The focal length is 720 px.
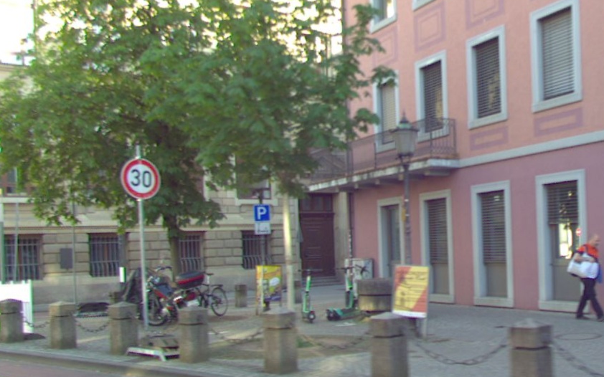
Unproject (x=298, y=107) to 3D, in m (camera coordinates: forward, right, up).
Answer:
(11.64, -0.01, 1.23)

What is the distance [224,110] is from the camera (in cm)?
1066

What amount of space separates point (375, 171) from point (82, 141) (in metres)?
8.24

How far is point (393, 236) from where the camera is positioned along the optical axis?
864 inches

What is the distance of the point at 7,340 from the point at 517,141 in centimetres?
1099

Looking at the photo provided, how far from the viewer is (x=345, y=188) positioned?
22088mm

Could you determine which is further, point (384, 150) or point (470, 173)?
point (384, 150)

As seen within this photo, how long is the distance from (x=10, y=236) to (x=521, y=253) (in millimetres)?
21794

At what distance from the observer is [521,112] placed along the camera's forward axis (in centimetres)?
1600

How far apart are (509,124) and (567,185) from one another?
2.28m

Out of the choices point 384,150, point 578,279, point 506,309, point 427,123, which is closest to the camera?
point 578,279

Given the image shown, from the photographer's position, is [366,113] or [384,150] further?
[384,150]

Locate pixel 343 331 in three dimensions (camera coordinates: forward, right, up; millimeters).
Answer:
(15214, 893, -2972)

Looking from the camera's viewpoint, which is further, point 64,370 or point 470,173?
point 470,173

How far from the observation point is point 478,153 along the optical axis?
1743 centimetres

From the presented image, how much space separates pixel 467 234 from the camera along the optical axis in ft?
58.4

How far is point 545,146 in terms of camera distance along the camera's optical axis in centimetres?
1521

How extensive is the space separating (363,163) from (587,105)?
9507 millimetres

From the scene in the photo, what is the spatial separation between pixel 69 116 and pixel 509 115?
10.0 m

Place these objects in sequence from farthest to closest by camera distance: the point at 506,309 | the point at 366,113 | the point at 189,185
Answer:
the point at 189,185, the point at 506,309, the point at 366,113

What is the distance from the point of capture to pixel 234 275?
1331 inches

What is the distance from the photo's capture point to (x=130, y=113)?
16.4 metres

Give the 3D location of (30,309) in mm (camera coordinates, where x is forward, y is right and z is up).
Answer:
(14374, -4966, -2243)
